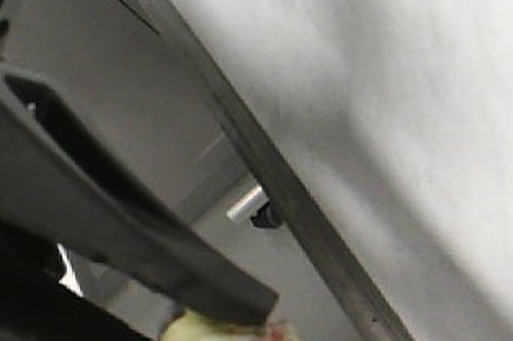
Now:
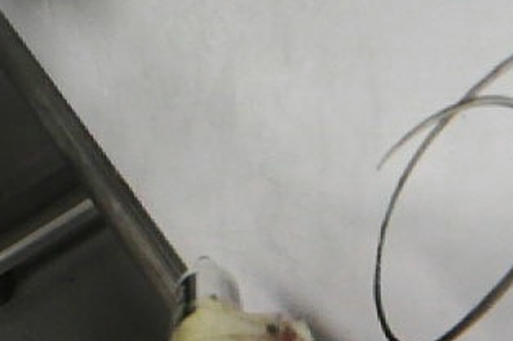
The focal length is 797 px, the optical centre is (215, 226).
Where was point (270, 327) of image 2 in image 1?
moved
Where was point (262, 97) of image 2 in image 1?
[413, 75]
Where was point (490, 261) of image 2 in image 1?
out of view
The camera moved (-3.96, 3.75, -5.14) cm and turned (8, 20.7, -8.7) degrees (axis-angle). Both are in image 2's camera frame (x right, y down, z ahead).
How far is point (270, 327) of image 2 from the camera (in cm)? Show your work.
Match in image 1: it moved, so can't triangulate
Depth ≈ 12.4 cm
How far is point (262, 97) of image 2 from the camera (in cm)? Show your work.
Match in image 1: (413, 75)
Lens distortion: small
Without the rotation = (413, 75) rotated by (-8, -20.7, 8.7) degrees = (132, 200)
Disparity in x = 132 - 262 = -130 px
Pixels from centre = 132 - 215 = -83 px
Depth = (focal length · move right - pixels from centre · move ahead) / disparity = (797 · (-3.96) - (-83) · (-5.14)) / (-130) = (-3156.12 - 426.62) / (-130) = -3582.74 / (-130) = 27.6 cm
